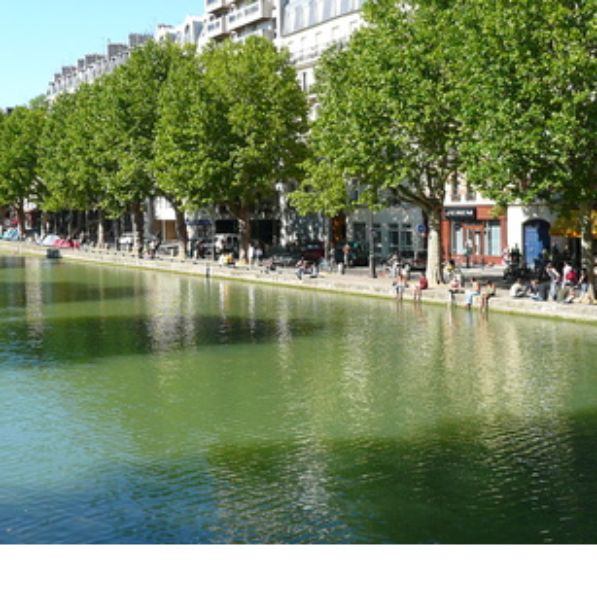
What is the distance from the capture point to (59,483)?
14.5 m

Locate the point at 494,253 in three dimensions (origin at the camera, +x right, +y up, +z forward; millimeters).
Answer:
(10612, 2455, 54127)

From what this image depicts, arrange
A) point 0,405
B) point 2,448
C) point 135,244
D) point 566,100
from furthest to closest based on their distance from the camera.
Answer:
point 135,244 → point 566,100 → point 0,405 → point 2,448

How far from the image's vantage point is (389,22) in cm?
4261

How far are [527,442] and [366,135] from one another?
1078 inches

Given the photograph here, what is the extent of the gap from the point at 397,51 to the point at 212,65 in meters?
21.6

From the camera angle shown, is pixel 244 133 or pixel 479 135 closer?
pixel 479 135

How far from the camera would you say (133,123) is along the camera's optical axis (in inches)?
2719

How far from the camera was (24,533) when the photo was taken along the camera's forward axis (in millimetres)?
12363

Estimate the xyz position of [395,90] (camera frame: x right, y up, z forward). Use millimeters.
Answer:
(4133, 8829, 41606)

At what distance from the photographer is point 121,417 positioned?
18.8 m

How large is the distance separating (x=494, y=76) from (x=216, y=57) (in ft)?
93.8

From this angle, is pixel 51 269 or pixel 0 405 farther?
pixel 51 269

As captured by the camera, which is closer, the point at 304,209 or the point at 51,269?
the point at 304,209

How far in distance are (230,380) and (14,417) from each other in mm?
5356

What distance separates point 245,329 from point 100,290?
16.9m

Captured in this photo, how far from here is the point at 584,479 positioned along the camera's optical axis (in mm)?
14760

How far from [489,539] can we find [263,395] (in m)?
9.02

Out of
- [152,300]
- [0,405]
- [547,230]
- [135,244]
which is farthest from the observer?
[135,244]

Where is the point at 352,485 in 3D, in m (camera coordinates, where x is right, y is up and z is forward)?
(0.77, -2.65, 14.44)

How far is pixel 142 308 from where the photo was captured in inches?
1516

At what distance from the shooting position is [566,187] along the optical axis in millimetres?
35145

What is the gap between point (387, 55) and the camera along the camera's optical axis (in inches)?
1647
